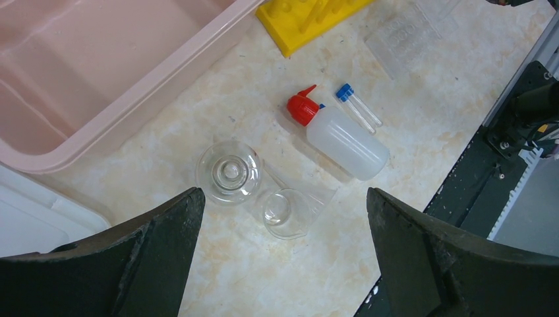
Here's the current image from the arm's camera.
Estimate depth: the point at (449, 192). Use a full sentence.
The depth of the point at (449, 192) is 0.456 m.

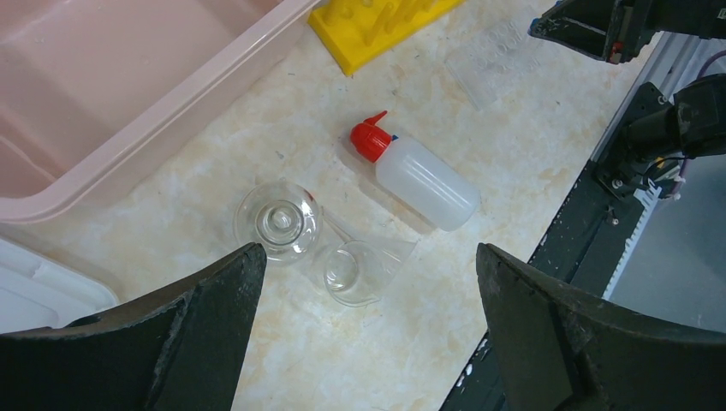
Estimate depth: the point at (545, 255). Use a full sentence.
The depth of the point at (545, 255) is 0.471 m.

